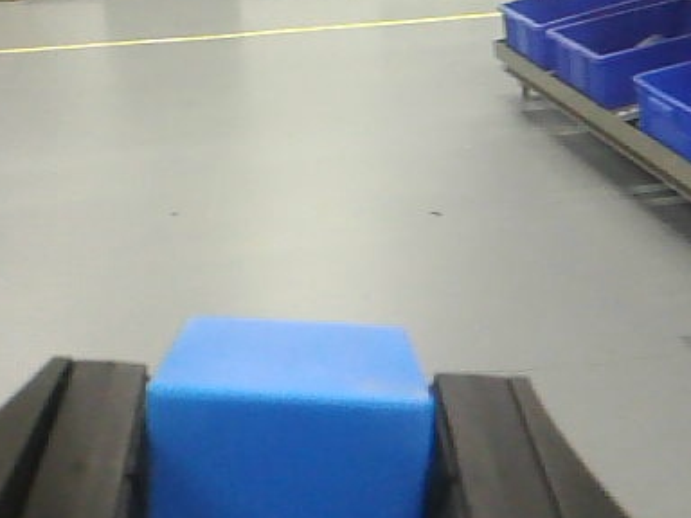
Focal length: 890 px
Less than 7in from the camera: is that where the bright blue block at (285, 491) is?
Yes
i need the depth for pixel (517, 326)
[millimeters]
1958mm
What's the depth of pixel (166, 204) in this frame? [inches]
99.7in
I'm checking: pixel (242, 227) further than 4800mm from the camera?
No
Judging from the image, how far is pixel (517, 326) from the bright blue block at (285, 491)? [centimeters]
188.9cm
